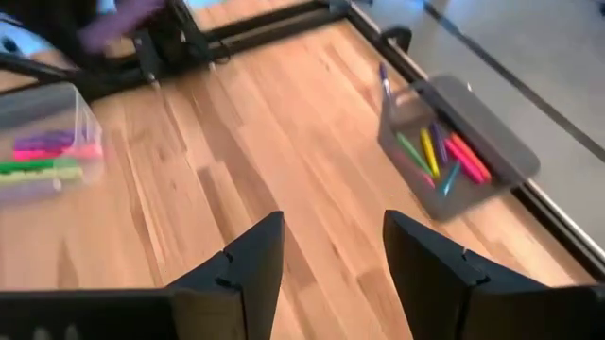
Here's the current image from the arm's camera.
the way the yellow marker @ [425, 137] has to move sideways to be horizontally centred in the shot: left.
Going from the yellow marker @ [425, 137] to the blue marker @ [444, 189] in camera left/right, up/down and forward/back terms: 0.8 cm right, 8.1 cm down and 5.0 cm back.
